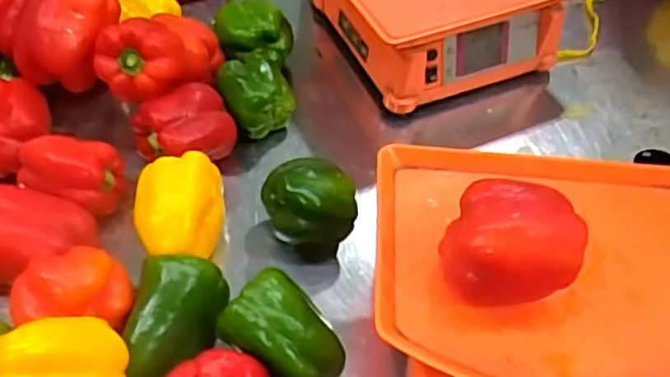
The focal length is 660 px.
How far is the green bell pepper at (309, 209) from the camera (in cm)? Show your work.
Edge pixels: (310, 157), (310, 261)
Real span ≈ 10.0 cm
Span in pixels = 261 - 157 = 104 px
Depth = focal length × real span / span in pixels = 660 × 10.0 / 104 = 63.5 cm
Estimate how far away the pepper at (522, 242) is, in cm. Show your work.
Edge pixels: (439, 243), (587, 243)
Real span ≈ 10.5 cm
Span in pixels = 587 - 439 = 148 px
Depth = focal length × real span / span in pixels = 660 × 10.5 / 148 = 46.8 cm
